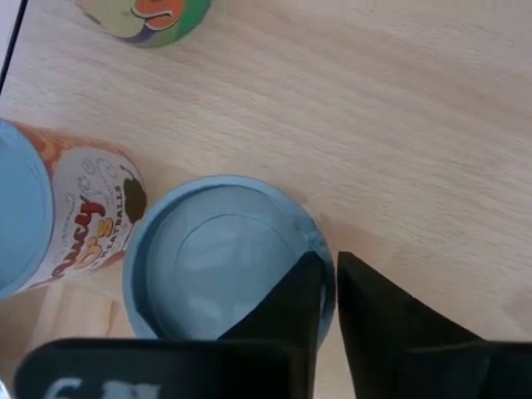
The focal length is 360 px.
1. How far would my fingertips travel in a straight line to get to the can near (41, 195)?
9.1 cm.
